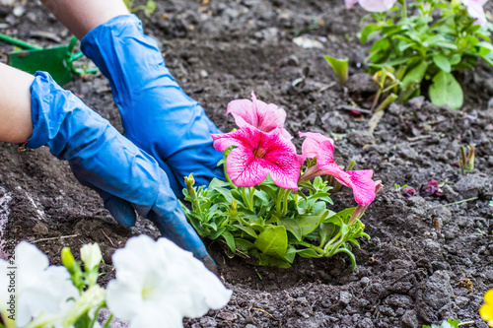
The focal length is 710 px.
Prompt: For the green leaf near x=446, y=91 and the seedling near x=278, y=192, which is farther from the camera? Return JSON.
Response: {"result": "green leaf"}

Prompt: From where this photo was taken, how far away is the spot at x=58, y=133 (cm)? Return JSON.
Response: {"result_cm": 61.3}

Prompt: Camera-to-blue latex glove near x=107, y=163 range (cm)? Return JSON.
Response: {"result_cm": 62.7}

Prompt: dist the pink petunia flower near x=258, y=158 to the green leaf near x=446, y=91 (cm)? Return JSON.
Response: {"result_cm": 39.0}

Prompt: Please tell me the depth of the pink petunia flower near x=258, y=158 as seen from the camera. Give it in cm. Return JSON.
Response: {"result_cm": 59.8}

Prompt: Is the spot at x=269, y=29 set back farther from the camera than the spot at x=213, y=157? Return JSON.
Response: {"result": true}

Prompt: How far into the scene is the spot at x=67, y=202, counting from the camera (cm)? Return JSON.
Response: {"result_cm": 70.1}

